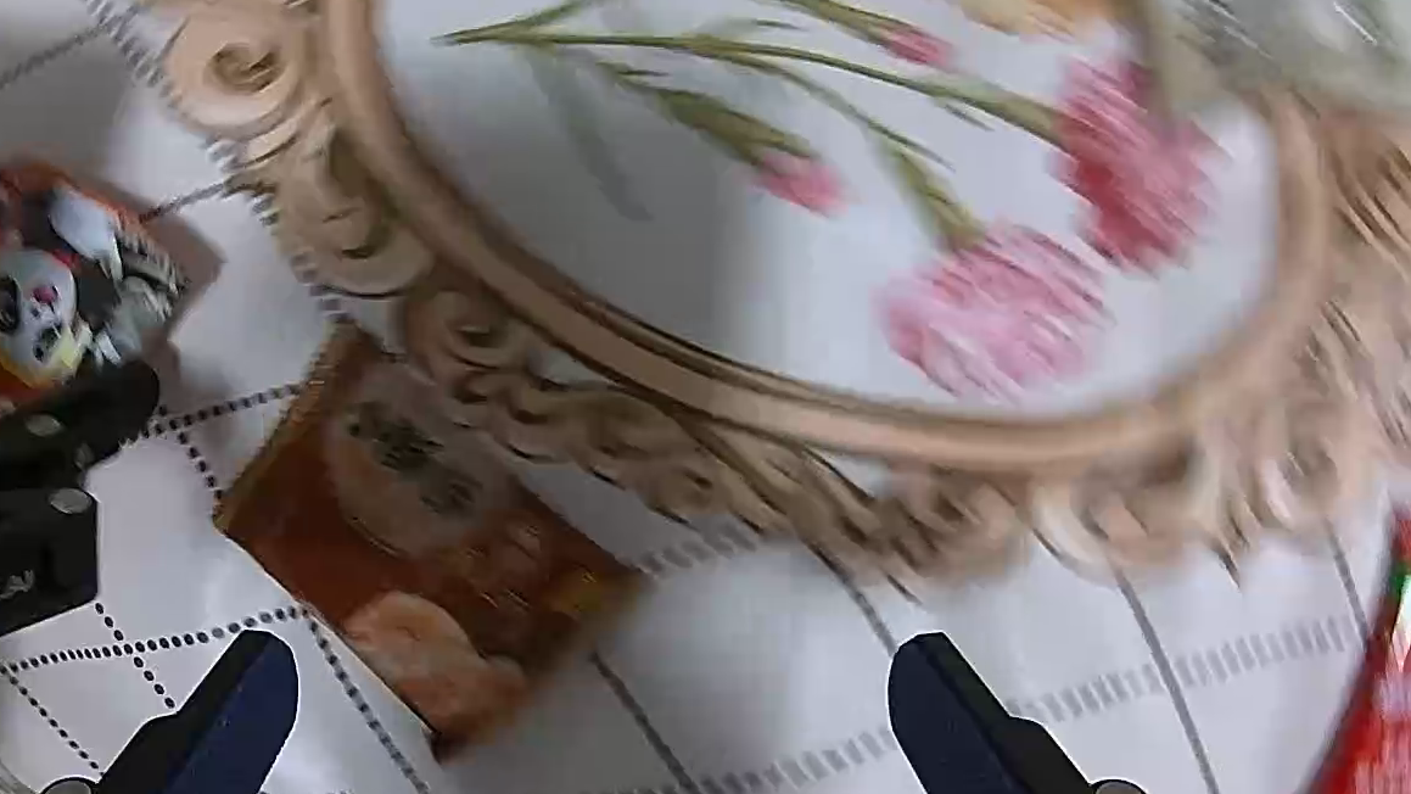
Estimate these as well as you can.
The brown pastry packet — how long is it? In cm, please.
Roughly 7.2 cm
